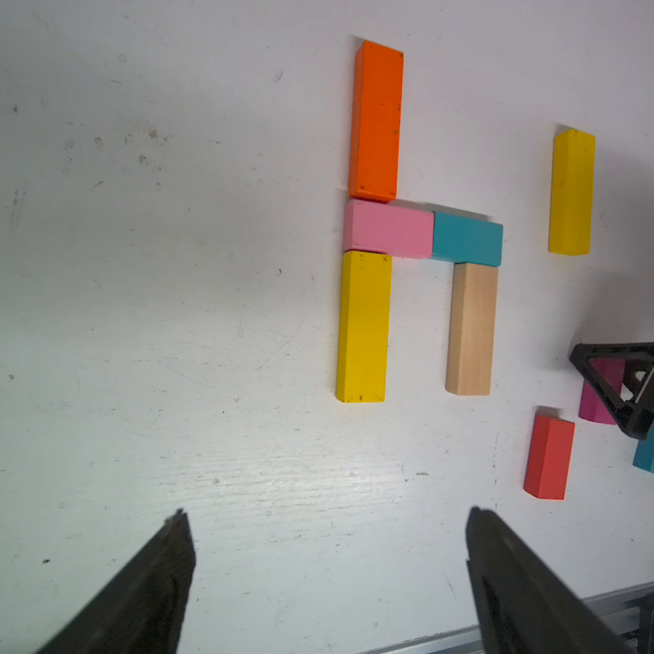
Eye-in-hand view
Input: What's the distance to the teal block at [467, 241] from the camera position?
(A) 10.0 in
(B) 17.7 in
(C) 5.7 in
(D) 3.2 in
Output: A
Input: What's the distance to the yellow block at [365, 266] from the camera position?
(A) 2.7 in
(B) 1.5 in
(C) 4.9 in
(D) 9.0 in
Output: D
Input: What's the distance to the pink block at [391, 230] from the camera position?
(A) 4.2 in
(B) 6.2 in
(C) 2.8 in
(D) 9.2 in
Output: D
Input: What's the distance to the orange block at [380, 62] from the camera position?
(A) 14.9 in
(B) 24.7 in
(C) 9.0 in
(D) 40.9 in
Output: C
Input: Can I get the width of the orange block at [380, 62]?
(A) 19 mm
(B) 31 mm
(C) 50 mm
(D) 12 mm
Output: B
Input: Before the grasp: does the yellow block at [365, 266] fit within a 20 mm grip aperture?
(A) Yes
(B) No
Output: B
